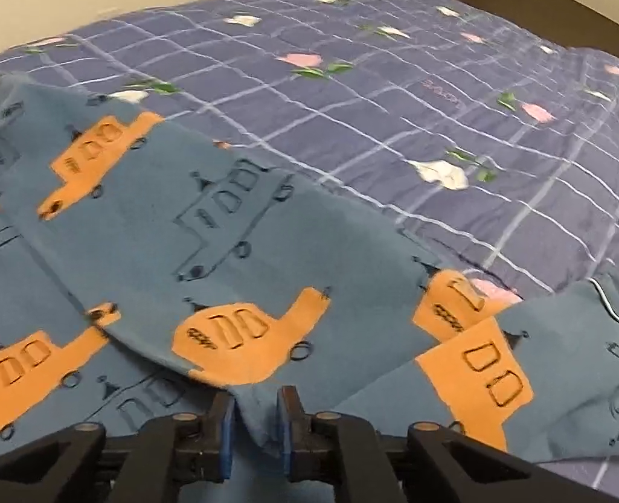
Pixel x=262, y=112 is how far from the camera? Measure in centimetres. 37.2 centimetres.
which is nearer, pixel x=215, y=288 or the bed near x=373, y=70 Pixel x=215, y=288.
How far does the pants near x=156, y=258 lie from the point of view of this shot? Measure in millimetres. 226 millimetres.
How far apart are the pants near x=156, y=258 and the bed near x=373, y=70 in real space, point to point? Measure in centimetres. 36.5 centimetres.
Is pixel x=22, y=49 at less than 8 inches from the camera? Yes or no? No.
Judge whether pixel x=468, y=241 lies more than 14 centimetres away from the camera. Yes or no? Yes.
